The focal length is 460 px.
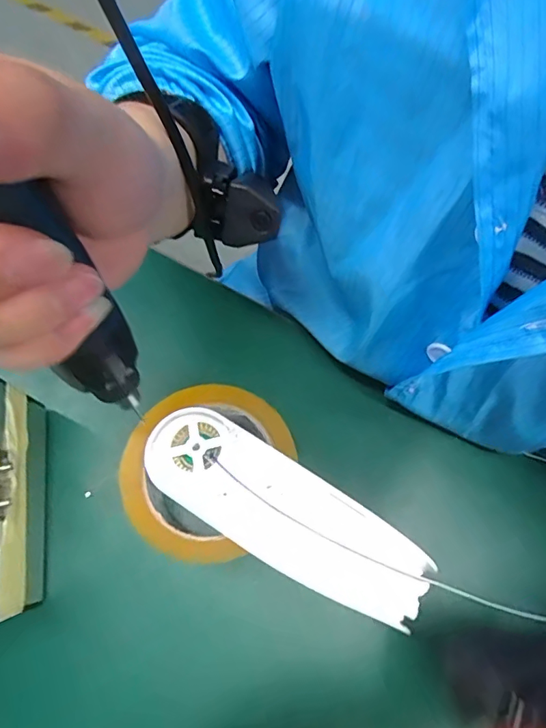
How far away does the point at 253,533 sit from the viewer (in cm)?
24.7

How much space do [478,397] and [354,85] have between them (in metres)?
0.190

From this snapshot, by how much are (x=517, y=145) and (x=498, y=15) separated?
0.142 ft

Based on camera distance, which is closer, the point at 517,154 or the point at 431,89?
the point at 517,154

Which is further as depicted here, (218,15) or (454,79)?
(218,15)

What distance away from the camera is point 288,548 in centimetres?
24.6

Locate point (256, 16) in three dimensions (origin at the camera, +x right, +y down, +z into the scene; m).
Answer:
(-0.008, -0.181, 0.237)

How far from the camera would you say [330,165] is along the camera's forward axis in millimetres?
254

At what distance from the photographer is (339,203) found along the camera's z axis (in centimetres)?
26.5

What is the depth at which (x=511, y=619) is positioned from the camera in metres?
0.292

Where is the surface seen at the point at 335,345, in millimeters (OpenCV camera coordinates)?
(46, -14, 333)

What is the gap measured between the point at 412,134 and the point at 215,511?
21.4cm

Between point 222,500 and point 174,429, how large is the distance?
0.162 feet

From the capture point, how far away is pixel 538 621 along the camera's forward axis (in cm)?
29.2

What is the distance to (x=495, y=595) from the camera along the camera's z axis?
0.974 feet

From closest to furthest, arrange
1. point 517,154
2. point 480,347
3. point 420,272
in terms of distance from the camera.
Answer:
point 517,154, point 480,347, point 420,272

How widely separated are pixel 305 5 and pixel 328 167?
0.074 meters

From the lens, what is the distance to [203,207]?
10.23 inches

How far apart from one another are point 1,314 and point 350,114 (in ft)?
0.618

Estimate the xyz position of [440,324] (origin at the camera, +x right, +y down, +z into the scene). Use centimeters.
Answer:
(10.2, -2.4, 27.3)

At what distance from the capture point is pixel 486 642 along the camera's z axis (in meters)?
0.286

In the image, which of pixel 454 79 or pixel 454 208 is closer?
pixel 454 79

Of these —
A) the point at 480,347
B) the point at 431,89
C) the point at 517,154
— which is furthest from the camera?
the point at 480,347
